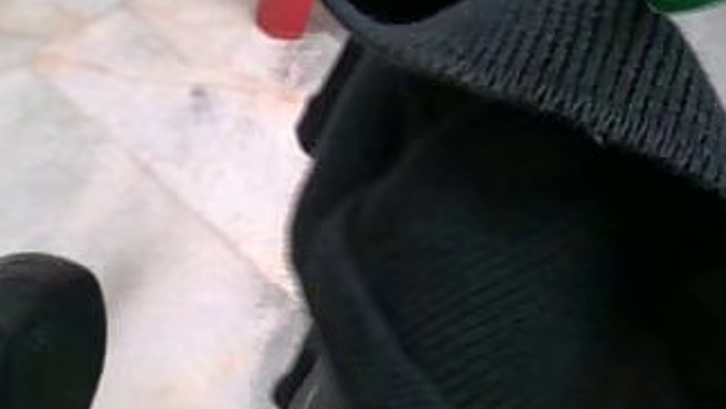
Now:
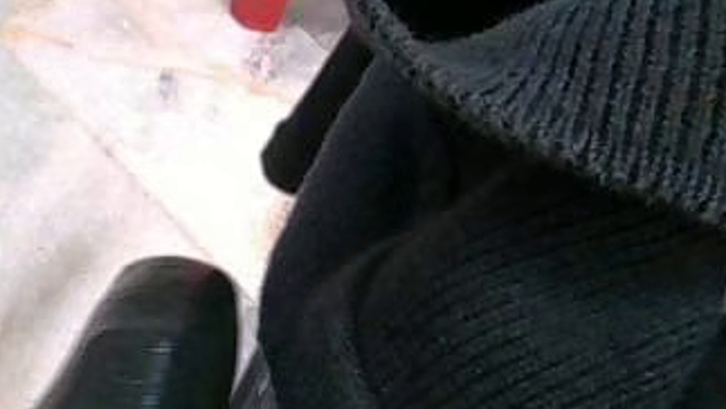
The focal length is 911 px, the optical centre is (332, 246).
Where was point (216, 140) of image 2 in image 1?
[251, 150]
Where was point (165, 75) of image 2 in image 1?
[196, 90]
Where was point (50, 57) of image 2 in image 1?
[85, 82]
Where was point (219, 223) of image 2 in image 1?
[258, 229]
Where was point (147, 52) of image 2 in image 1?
[177, 69]
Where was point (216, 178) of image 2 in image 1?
[254, 187]
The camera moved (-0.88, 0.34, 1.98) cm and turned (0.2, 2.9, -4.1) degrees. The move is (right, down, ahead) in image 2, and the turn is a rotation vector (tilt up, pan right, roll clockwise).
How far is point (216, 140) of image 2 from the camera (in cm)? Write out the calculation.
Match in image 1: (251, 150)
Lens distortion: small
With the camera's turn undone = (251, 150) rotated by (-0.2, -2.9, 4.1) degrees = (211, 145)
Shift in x = 211 − 216 = -5 px, too small to triangulate
Depth by eye ≈ 102.9 cm
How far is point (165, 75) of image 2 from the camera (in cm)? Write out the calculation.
Match in image 1: (196, 90)
Lens distortion: small
With the camera's turn undone = (196, 90) rotated by (-0.2, -2.9, 4.1) degrees = (160, 81)
Shift in y = 81 − 75 = 6 px, too small to triangulate
Depth by eye ≈ 105.7 cm
